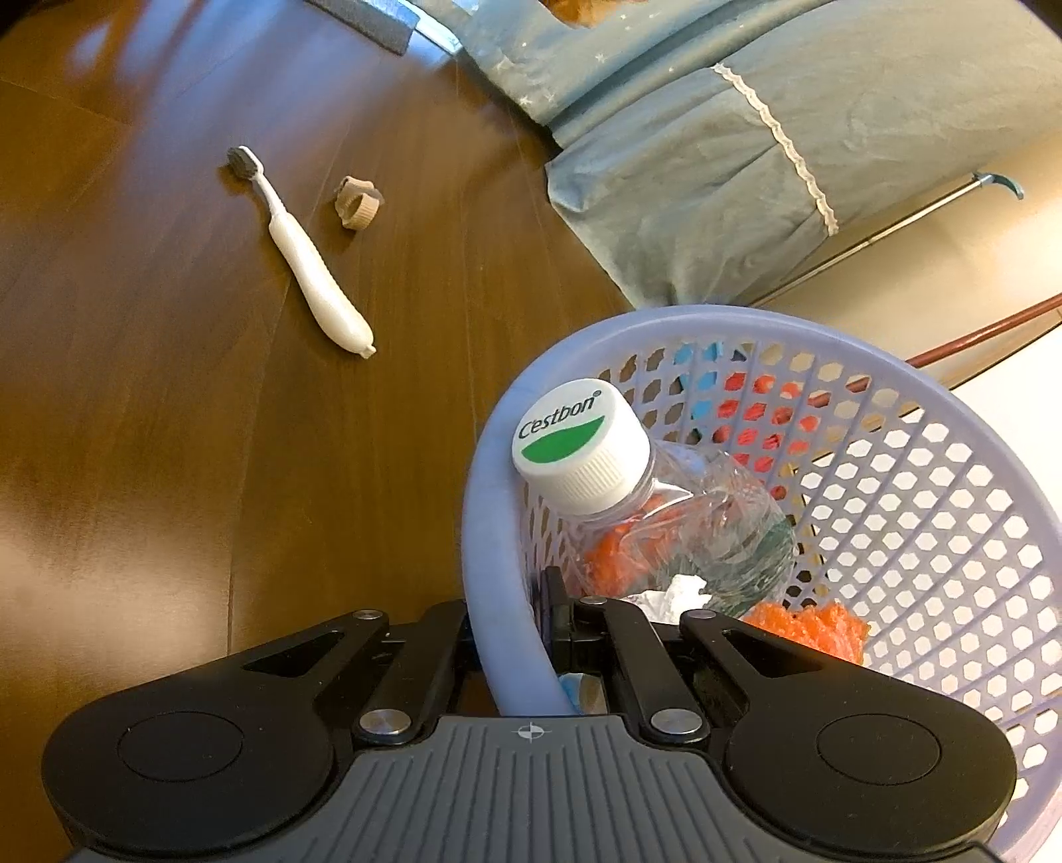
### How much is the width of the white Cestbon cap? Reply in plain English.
roughly 29 mm

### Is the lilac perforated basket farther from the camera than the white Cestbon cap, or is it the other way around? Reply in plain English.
That's the lilac perforated basket.

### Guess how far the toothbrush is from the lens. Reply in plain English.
About 251 mm.

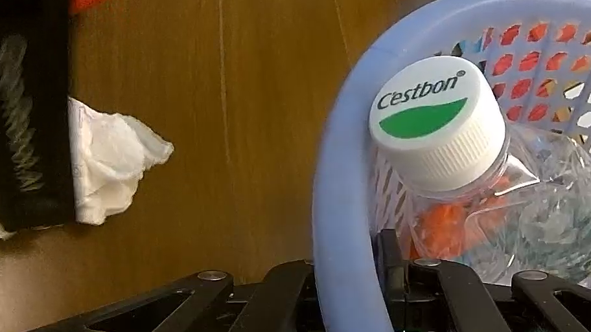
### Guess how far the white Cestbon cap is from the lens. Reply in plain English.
About 113 mm.

